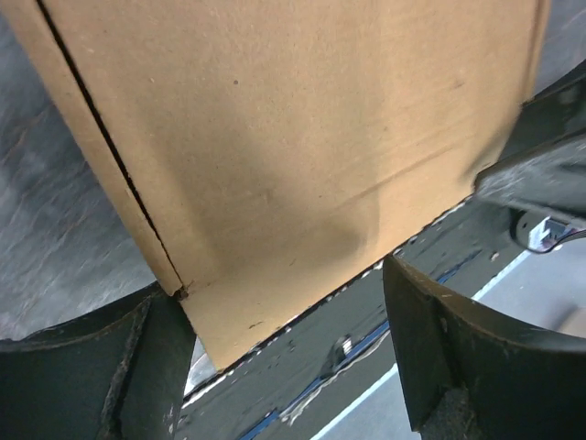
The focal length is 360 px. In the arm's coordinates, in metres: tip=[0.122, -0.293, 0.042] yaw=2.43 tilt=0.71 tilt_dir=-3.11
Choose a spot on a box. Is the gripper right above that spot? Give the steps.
Box: pixel (269, 142)
Going straight down, the gripper lands at: (293, 267)
Offset right in the picture ≈ -0.021 m
Offset up in the picture ≈ 0.058 m
Picture right, in the arm's axes = (cos(yaw), sin(yaw)) = (cos(2.43), sin(2.43)) = (-0.757, 0.653)
Picture up, in the arm's axes = (-sin(yaw), cos(yaw)) = (-0.653, -0.757)
Move = offset right × picture right + offset up × picture up = -0.021 × (-0.757, 0.653) + 0.058 × (-0.653, -0.757) = (-0.022, -0.058) m
Target = tip + move = (0.122, -0.293) + (-0.022, -0.058) = (0.100, -0.351) m
Length of the move = √((-0.022)² + (-0.058)²) = 0.062 m
Lined up (within 0.02 m)? 0.062 ≥ 0.02, so no
